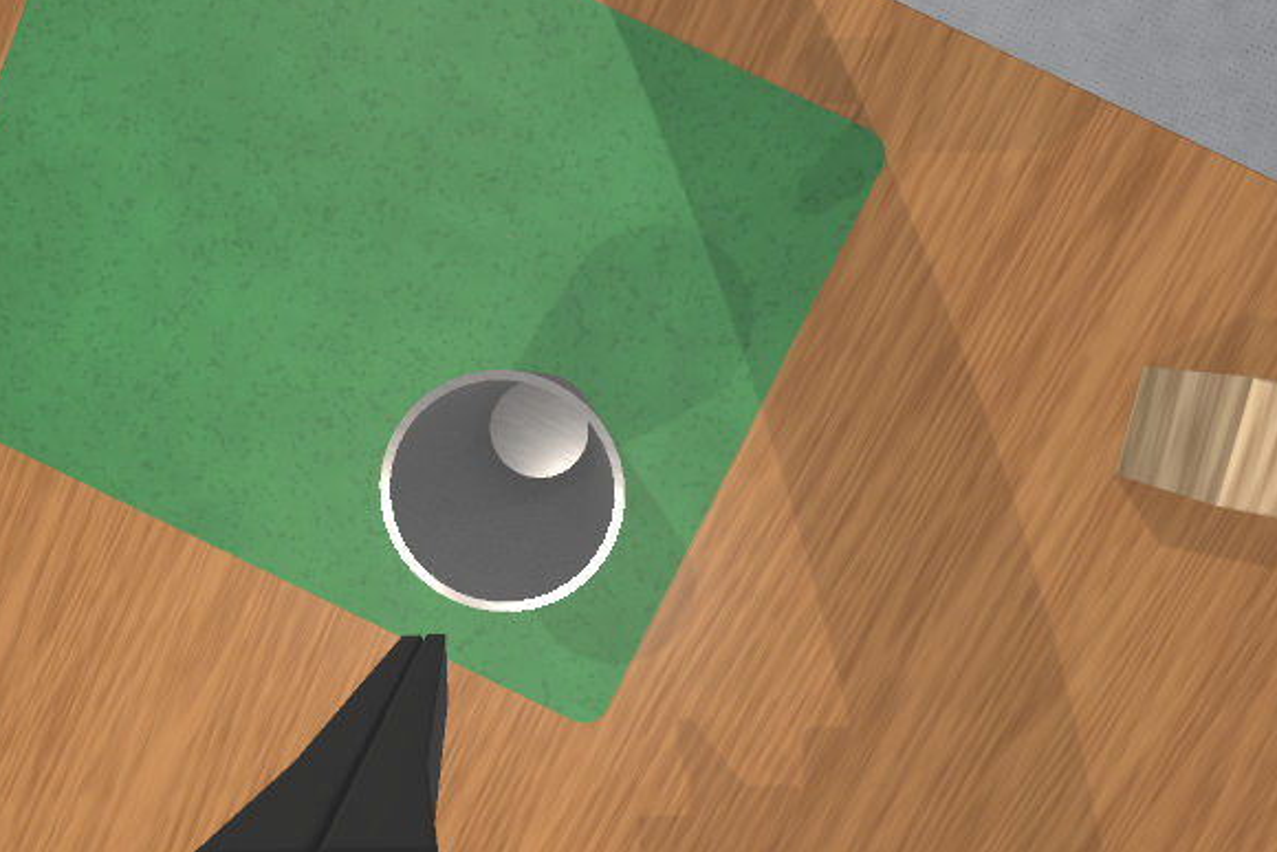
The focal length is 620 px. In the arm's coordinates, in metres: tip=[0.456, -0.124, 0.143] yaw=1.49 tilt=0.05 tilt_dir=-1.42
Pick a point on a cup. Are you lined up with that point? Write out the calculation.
Cup: pixel (503, 489)
Going straight down, the gripper lands at: (545, 434)
Offset right in the image: about -0.016 m
Offset up in the image: about -0.020 m
Image right, in the arm's axes = (cos(yaw), sin(yaw)) = (cos(1.49), sin(1.49)) = (0.081, 0.997)
Image up, in the arm's axes = (-sin(yaw), cos(yaw)) = (-0.997, 0.081)
Move = offset right * image right + offset up * image up = -0.016 * (0.081, 0.997) + (-0.020) * (-0.997, 0.081) = (0.019, -0.018) m
Target = tip + move = (0.456, -0.124) + (0.019, -0.018) = (0.475, -0.142) m
Length of the move = sqrt(0.019^2 + (-0.018)^2) = 0.026 m
Lined up (within 0.02 m)? 0.026 >= 0.02, so no
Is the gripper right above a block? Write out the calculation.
Block: pixel (1207, 439)
Going straight down, the gripper lands at: (545, 434)
Offset right in the image: about 0.273 m
Offset up in the image: about 0.002 m
Image right, in the arm's axes = (cos(yaw), sin(yaw)) = (cos(1.49), sin(1.49)) = (0.081, 0.997)
Image up, in the arm's axes = (-sin(yaw), cos(yaw)) = (-0.997, 0.081)
Move = offset right * image right + offset up * image up = 0.273 * (0.081, 0.997) + 0.002 * (-0.997, 0.081) = (0.020, 0.272) m
Target = tip + move = (0.456, -0.124) + (0.020, 0.272) = (0.476, 0.148) m
Length of the move = sqrt(0.020^2 + 0.272^2) = 0.273 m
Lined up (within 0.02 m)? 0.273 >= 0.02, so no
